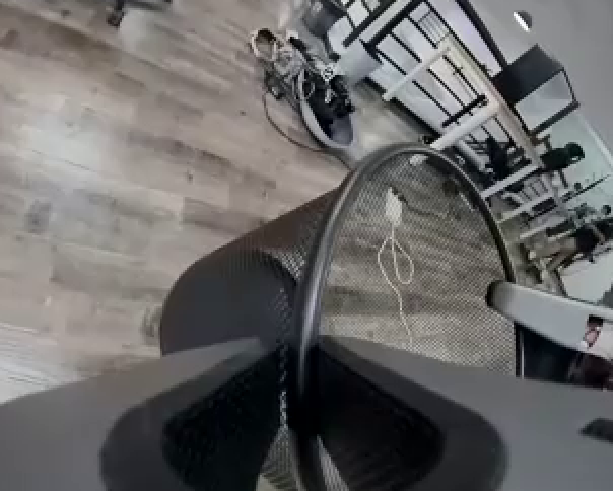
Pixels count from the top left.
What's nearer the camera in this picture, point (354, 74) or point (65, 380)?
point (65, 380)
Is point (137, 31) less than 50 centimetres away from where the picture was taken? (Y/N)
N
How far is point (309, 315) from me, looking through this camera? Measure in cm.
10.9 centimetres
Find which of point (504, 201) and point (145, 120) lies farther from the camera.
point (504, 201)
